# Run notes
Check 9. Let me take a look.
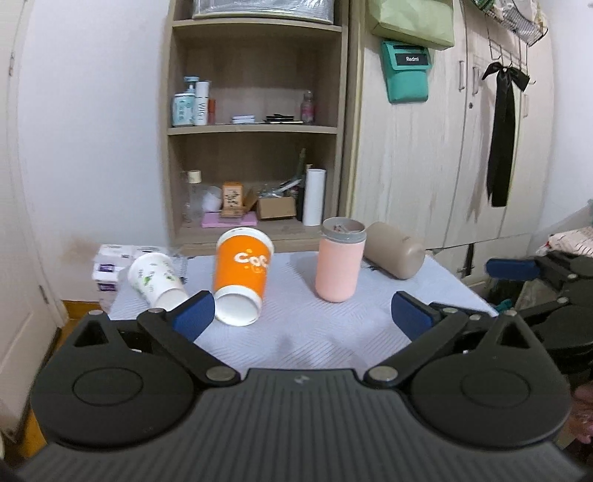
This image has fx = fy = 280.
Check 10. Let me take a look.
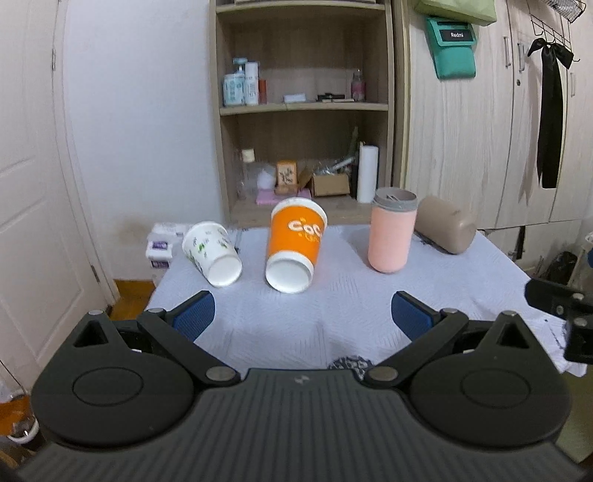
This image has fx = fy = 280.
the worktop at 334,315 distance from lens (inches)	12.5
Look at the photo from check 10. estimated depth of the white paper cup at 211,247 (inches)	14.1
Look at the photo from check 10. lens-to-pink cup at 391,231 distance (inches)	14.0
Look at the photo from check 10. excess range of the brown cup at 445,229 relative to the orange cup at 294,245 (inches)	2.5
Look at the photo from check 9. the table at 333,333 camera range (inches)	13.2
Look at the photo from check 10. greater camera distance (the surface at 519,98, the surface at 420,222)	surface at 519,98
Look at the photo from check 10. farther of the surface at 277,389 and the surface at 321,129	surface at 321,129
